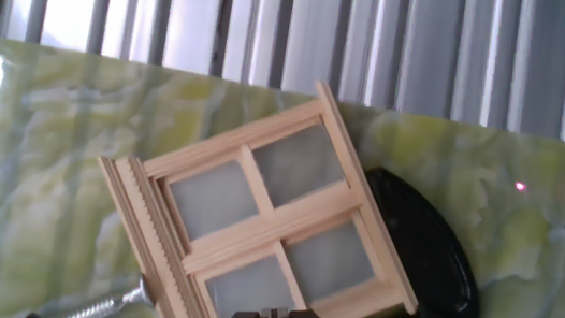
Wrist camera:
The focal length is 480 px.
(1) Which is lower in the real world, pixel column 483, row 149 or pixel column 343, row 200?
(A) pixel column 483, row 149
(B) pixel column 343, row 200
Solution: (A) pixel column 483, row 149
